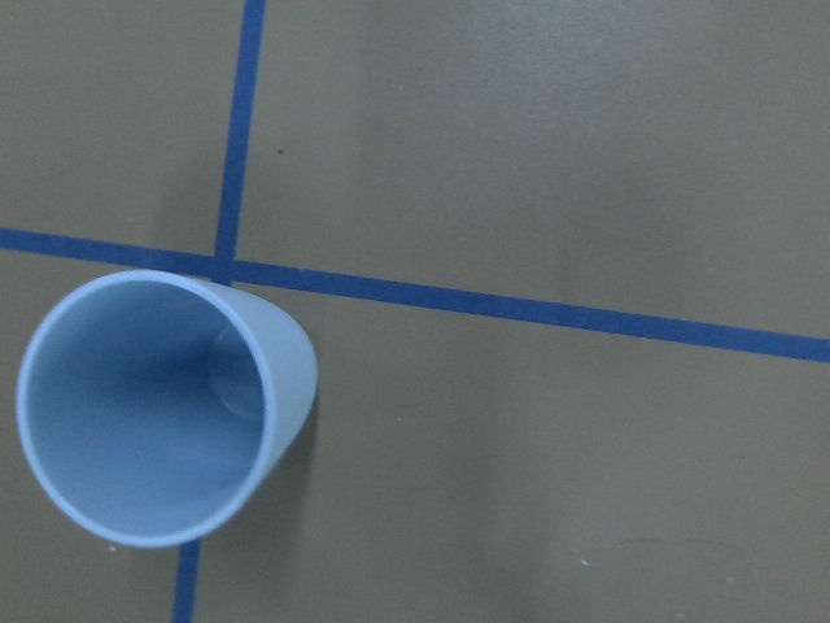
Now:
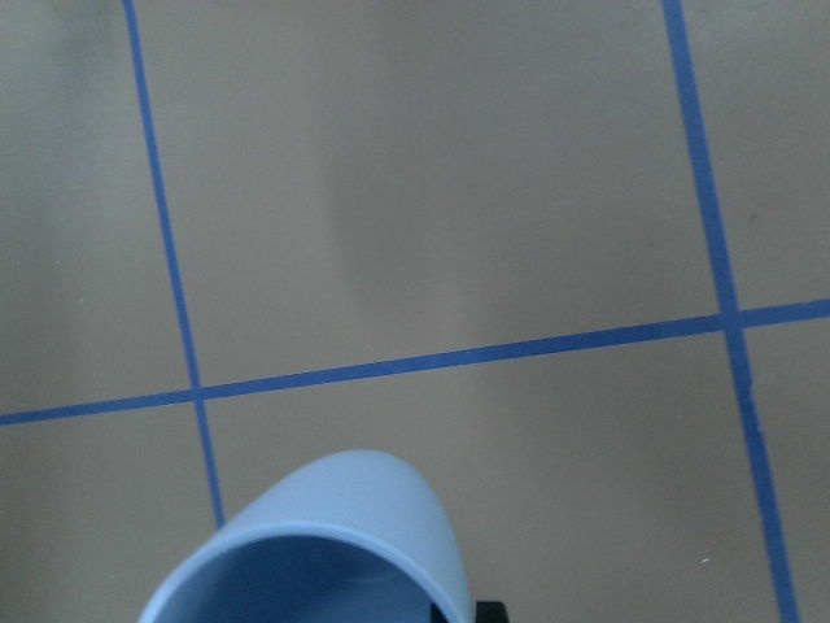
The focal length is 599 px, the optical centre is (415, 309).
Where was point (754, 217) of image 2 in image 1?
[280, 153]
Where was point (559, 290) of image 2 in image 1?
[45, 171]
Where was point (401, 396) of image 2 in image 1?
out of view
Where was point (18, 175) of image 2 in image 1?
out of view
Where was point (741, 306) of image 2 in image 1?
[236, 254]
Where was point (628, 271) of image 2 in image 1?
[130, 173]
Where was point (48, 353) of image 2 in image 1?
out of view
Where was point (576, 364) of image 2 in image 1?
[39, 270]
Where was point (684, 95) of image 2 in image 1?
out of view
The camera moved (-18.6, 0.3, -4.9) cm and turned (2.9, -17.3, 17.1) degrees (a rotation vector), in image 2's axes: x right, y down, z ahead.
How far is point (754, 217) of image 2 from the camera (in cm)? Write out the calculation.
Same point in image 1: (280, 153)
Lens distortion: small
Corrected for the turn = (280, 153) rotated by (-2.9, 17.3, -17.1) degrees = (427, 207)
Parallax in x = 427 - 754 = -327 px
Pixels from centre = 427 - 415 = 12 px
Depth = (focal length * move right - pixels from centre * move ahead) / parallax = (599 * (-18.6) - 12 * (-4.9)) / (-327) = (-11141.4 - (-58.8)) / (-327) = -11082.6 / (-327) = 33.9 cm
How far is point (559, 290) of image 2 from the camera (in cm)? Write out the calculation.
Same point in image 1: (45, 171)
Lens distortion: small
Corrected for the turn = (45, 171) rotated by (-2.9, 17.3, -17.1) degrees = (245, 292)
Parallax in x = 245 - 559 = -314 px
Pixels from centre = 245 - 415 = -170 px
Depth = (focal length * move right - pixels from centre * move ahead) / parallax = (599 * (-18.6) - (-170) * (-4.9)) / (-314) = (-11141.4 - 833) / (-314) = -11974.4 / (-314) = 38.1 cm
